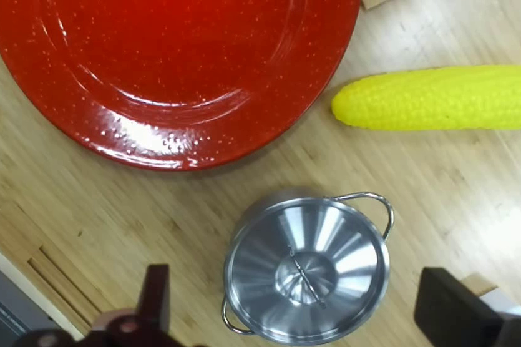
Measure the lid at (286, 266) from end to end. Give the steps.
Real size: about 11.9 cm
Edges: (225, 263), (389, 272)
Size in the image = sqrt((389 - 225)^2 + (272 - 263)^2) = 164 px
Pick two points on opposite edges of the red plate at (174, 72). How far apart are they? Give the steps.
Real size: about 22.0 cm
Edges: (18, 85), (326, 85)
Size in the image = 326 - 18 = 308 px
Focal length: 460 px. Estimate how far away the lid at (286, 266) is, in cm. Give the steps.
Depth = focal length * real size / size in the image = 460 * 11.9 / 164 = 33.4 cm
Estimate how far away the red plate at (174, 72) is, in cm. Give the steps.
Depth = focal length * real size / size in the image = 460 * 22.0 / 308 = 32.9 cm
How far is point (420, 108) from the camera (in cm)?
31.5
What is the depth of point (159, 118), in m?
0.347
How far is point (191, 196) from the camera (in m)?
0.381
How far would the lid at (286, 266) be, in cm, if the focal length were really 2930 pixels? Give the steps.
Depth = focal length * real size / size in the image = 2930 * 11.9 / 164 = 212.6 cm
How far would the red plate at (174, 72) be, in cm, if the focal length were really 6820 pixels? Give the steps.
Depth = focal length * real size / size in the image = 6820 * 22.0 / 308 = 487.1 cm
